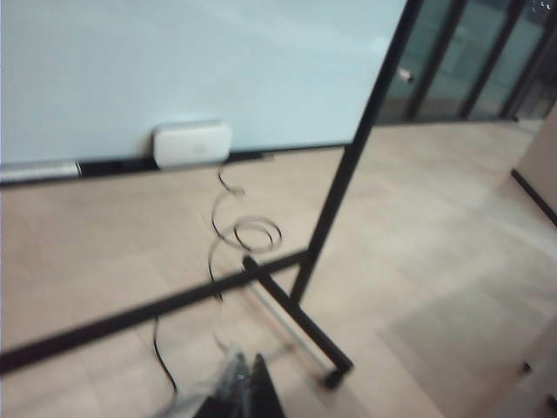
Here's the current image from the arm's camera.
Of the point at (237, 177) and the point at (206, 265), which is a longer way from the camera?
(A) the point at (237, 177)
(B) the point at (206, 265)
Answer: A
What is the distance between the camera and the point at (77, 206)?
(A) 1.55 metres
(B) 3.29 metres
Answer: A
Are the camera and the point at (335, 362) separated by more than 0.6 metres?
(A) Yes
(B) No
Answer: A
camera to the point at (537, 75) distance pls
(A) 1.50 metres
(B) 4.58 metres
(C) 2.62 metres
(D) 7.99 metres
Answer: B
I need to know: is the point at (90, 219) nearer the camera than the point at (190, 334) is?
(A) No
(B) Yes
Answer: A
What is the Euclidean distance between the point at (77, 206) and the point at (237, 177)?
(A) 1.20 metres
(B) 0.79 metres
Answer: B
